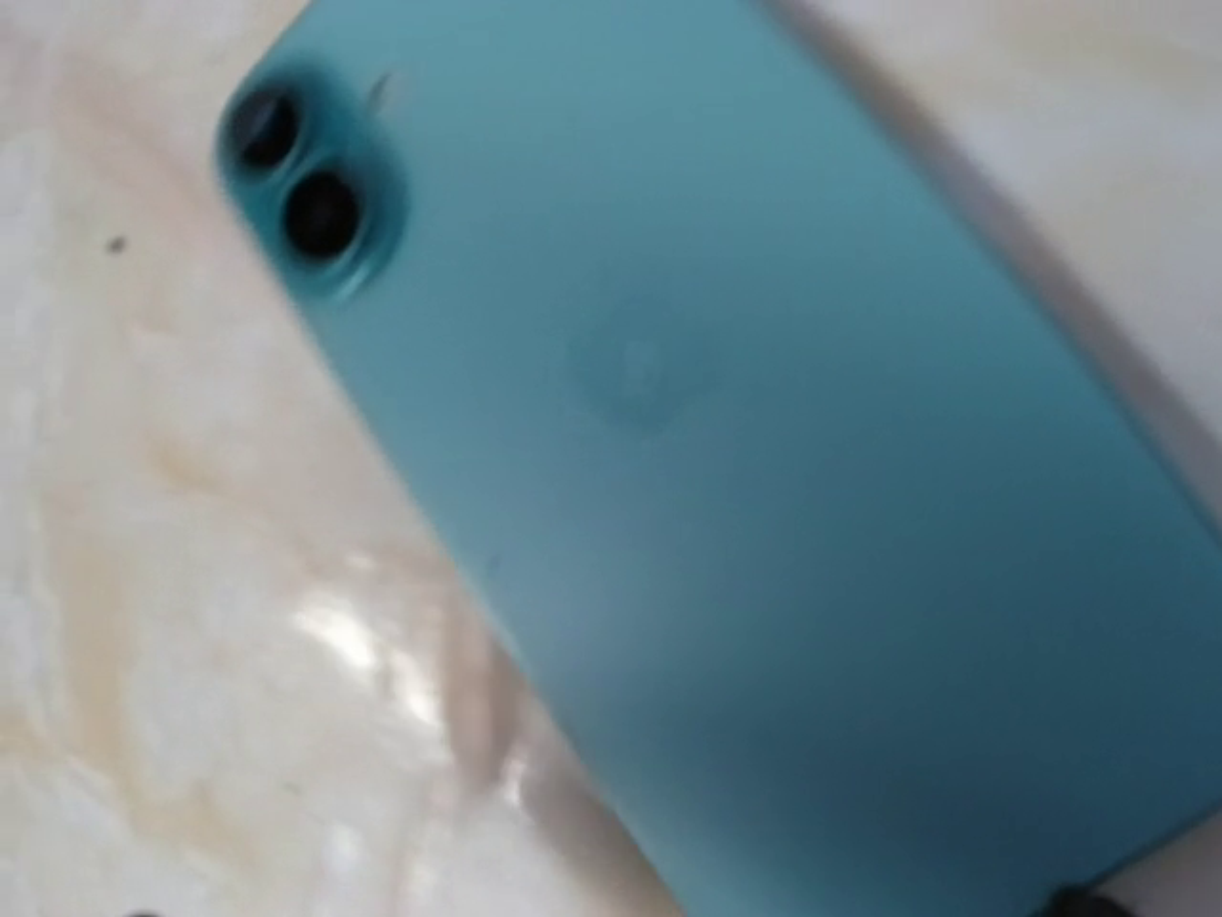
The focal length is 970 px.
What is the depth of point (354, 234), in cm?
12.4
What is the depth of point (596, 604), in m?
0.11
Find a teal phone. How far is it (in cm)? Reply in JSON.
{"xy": [846, 574], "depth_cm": 10.3}
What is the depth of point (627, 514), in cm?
10.9
